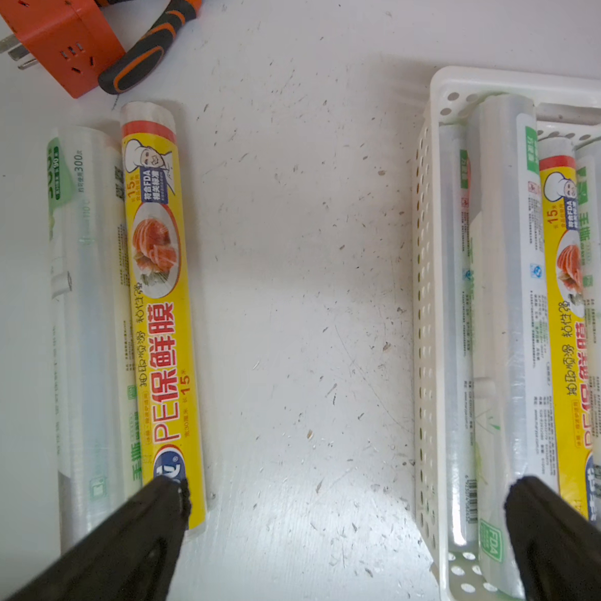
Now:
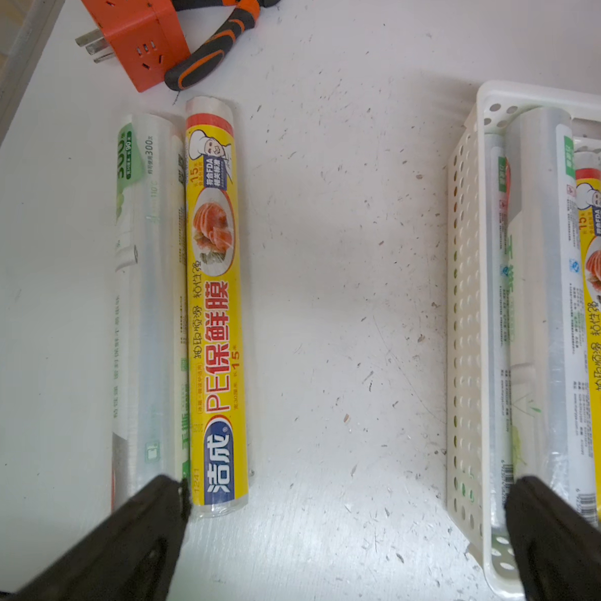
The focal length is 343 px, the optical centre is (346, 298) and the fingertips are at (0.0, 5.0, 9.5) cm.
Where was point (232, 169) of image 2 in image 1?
[175, 178]
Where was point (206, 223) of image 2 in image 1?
[146, 242]
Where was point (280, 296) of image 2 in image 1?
[235, 311]
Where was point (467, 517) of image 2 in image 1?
[430, 535]
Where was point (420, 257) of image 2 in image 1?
[384, 260]
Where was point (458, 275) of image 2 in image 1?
[421, 280]
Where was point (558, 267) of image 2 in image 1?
[518, 273]
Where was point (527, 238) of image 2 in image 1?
[486, 242]
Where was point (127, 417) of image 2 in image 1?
[70, 454]
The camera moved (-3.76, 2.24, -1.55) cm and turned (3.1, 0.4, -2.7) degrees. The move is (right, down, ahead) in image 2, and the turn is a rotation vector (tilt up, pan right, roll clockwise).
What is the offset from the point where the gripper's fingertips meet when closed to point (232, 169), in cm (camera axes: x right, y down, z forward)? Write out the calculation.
Match in image 1: (175, 178)
Lens distortion: small
Corrected for the turn = (175, 178) rotated by (-3.1, -0.4, 2.7) degrees = (180, 190)
Shift in x = 180 - 232 = -52 px
Pixels from centre = 180 - 346 = -166 px
Depth = (focal length × move right - pixels from centre × move ahead) / shift = (343 × (-3.76) - (-166) × (-1.55)) / (-52) = (-1289.68 - 257.3) / (-52) = -1546.98 / (-52) = 29.7 cm
Right of the camera ≈ -9.9 cm
Down from the camera ≈ -10.6 cm
Offset = (right, down, depth) - fingertips = (-9.9, -10.6, 29.7) - (0.0, 5.0, 9.5) = (-9.9, -15.6, 20.2) cm
Is that point where the fingertips would close? no
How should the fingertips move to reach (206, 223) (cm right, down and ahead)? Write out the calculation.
Match in image 1: (146, 242)
Lens distortion: small
Corrected for the turn = (146, 242) rotated by (-3.1, -0.4, 2.7) degrees = (147, 251)
Shift in x = 147 - 206 = -59 px
Pixels from centre = 147 - 346 = -199 px
Depth = (focal length × move right - pixels from centre × move ahead) / shift = (343 × (-3.76) - (-199) × (-1.55)) / (-59) = (-1289.68 - 308.45) / (-59) = -1598.13 / (-59) = 27.1 cm
Right of the camera ≈ -11.1 cm
Down from the camera ≈ -5.6 cm
Offset = (right, down, depth) - fingertips = (-11.1, -5.6, 27.1) - (0.0, 5.0, 9.5) = (-11.1, -10.6, 17.6) cm
Is that point where the fingertips would close? no
